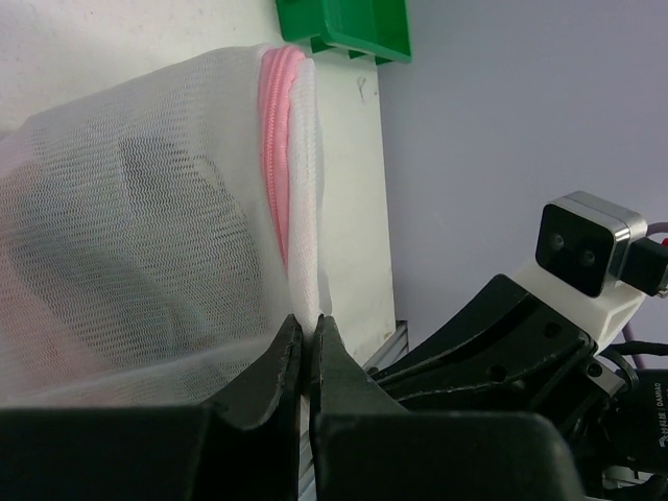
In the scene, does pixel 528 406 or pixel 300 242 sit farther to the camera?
pixel 528 406

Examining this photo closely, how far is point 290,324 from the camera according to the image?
129mm

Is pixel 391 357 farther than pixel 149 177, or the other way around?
pixel 391 357

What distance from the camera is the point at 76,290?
167mm

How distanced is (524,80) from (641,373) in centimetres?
61.8

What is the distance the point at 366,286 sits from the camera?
66.4 cm

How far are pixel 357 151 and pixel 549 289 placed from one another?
472mm

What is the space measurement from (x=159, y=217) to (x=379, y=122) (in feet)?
2.134

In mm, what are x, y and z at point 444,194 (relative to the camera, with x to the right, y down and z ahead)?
(197, -112, 775)

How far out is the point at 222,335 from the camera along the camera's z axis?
0.538 feet

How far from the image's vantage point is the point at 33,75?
0.716 feet

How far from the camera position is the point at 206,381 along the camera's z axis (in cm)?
16.6

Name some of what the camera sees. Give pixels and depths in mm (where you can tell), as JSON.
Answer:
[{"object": "pink zipper", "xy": [278, 157], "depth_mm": 133}, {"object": "mesh", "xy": [31, 303]}]

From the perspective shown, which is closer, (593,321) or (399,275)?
(593,321)

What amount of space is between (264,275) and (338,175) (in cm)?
44.1

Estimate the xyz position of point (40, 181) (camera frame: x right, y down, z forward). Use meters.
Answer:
(-0.117, -0.028, 0.157)

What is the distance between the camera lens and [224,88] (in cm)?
15.2

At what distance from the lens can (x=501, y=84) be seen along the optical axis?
0.712 metres
